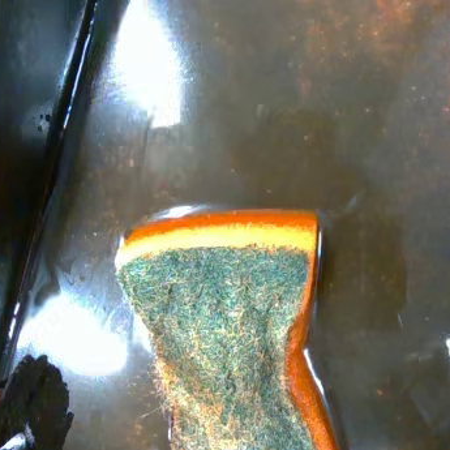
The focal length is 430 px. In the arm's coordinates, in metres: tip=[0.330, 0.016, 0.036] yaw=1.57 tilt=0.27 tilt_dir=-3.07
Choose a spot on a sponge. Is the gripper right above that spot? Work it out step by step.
Sponge: pixel (218, 269)
Going straight down, the gripper lands at: (271, 350)
Gap right in the picture: about -0.013 m
Gap up in the picture: about 0.023 m
Picture right, in the arm's axes = (cos(yaw), sin(yaw)) = (cos(1.57), sin(1.57)) = (0.001, 1.000)
Picture up, in the arm's axes = (-sin(yaw), cos(yaw)) = (-1.000, 0.001)
Move = gap right * picture right + gap up * picture up = -0.013 * (0.001, 1.000) + 0.023 * (-1.000, 0.001) = (-0.023, -0.013) m
Goal = tip + move = (0.330, 0.016) + (-0.023, -0.013) = (0.307, 0.003) m
Length of the move = sqrt((-0.023)^2 + (-0.013)^2) = 0.026 m
Lined up (within 0.02 m)? 0.026 >= 0.02, so no
